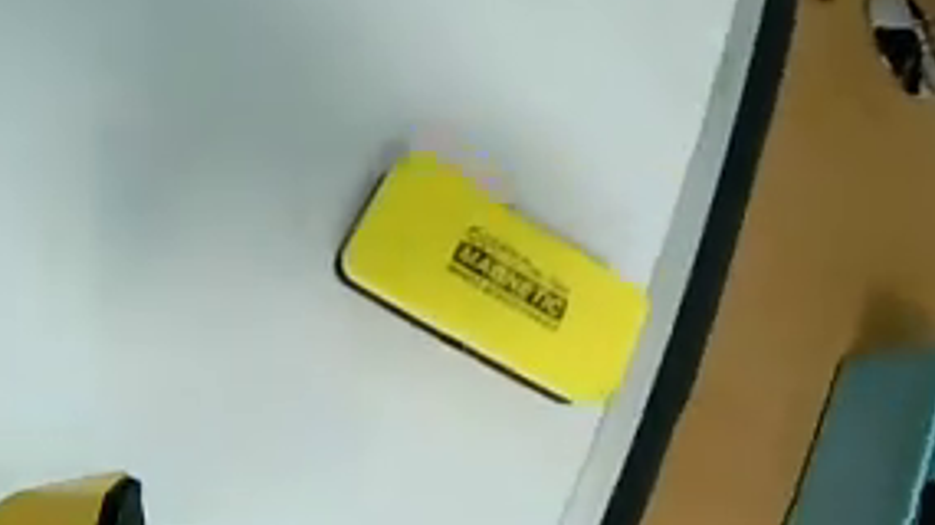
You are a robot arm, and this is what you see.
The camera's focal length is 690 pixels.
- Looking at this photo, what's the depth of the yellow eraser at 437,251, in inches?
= 9.0
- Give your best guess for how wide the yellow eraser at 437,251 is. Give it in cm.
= 5.1
